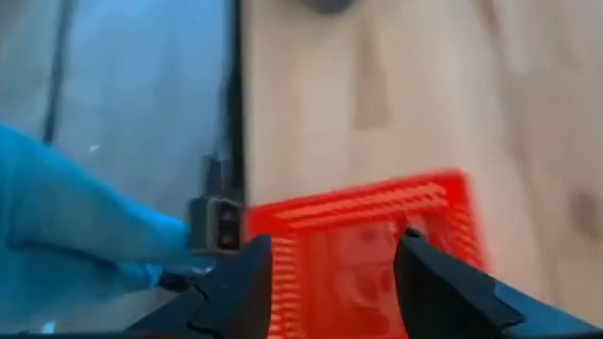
Tell me how far into the scene the spot at (x=513, y=36) sits, measured from the camera. Report lengths in inches. Return JSON. -> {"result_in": 12.3}
Looking at this photo, what's the depth of the spot at (x=223, y=321), in inches? Return JSON. -> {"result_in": 2.4}
Can you tell how far the spot at (x=449, y=183) is from the camera, in inches? Return JSON. -> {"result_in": 9.8}
whats closer to the camera the spot at (x=493, y=259) or the spot at (x=63, y=10)
Return JSON. -> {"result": "spot at (x=493, y=259)"}
